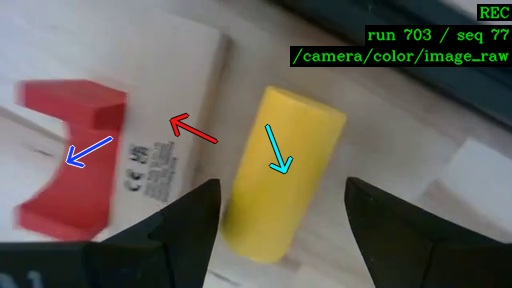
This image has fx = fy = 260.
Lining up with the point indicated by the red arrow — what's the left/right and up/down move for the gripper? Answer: 4.3 centimeters left, then 3.0 centimeters up
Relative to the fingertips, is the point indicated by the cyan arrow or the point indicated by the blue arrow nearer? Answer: The point indicated by the cyan arrow
